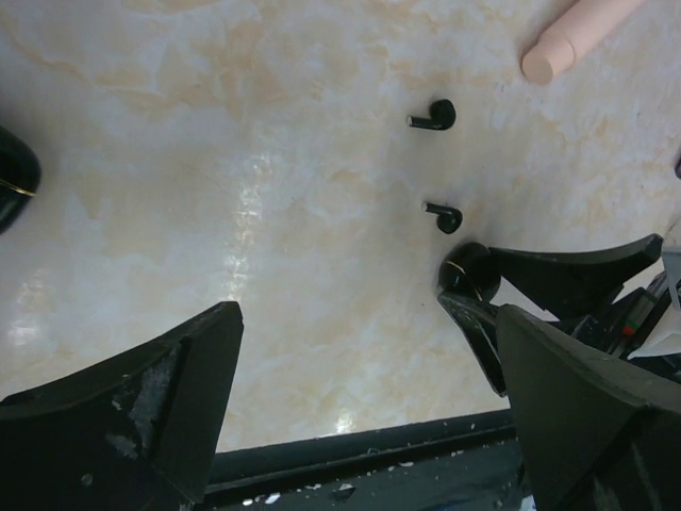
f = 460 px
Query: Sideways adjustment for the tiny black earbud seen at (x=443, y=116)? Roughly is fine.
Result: That's 5 cm to the right.
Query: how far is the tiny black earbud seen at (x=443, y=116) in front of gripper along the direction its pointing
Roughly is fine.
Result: Roughly 16 cm ahead of the tips.
